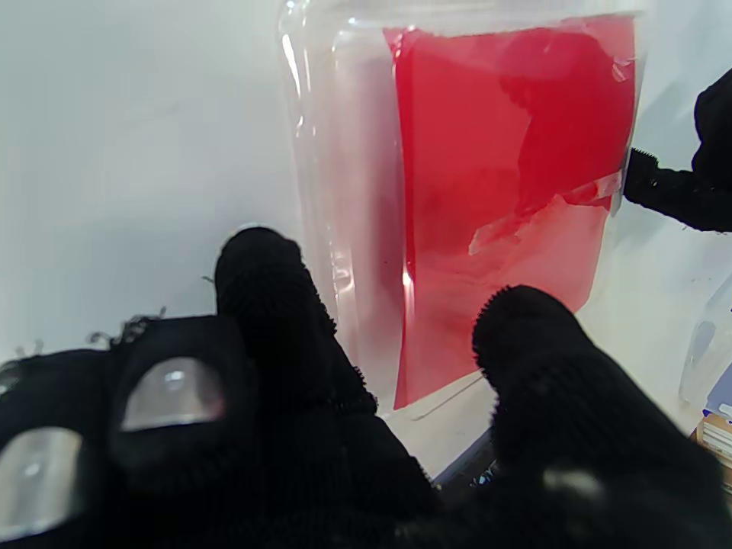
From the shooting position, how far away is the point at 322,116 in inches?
5.09

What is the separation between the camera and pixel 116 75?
0.092 metres

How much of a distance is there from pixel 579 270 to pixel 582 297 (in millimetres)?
26

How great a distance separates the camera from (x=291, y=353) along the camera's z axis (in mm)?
71

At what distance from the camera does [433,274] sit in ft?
0.568

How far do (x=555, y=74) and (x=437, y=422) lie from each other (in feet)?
0.544

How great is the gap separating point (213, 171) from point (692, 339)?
0.524 m

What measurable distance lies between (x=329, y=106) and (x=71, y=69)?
7.0 centimetres

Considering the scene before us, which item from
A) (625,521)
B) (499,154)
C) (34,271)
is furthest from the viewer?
(499,154)

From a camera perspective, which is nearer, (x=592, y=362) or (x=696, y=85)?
(x=592, y=362)

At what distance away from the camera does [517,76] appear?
17.3cm

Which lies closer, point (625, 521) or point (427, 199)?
point (625, 521)

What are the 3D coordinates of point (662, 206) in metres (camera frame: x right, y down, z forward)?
(0.151, -0.035, 0.236)

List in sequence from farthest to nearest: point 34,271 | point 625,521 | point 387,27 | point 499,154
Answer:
point 499,154
point 387,27
point 34,271
point 625,521

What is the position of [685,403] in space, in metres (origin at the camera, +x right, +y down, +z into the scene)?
(0.364, 0.149, 0.526)

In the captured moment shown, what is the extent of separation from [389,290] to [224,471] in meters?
0.123

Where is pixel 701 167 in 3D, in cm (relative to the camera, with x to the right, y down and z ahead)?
(15.8, -5.1, 22.1)

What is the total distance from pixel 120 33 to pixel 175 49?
1.3 cm

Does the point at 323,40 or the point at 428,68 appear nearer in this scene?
the point at 323,40

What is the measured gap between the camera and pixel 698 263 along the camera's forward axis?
0.410 m

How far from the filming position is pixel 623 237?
294 mm

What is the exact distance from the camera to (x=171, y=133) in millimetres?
102

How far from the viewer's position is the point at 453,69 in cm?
15.2
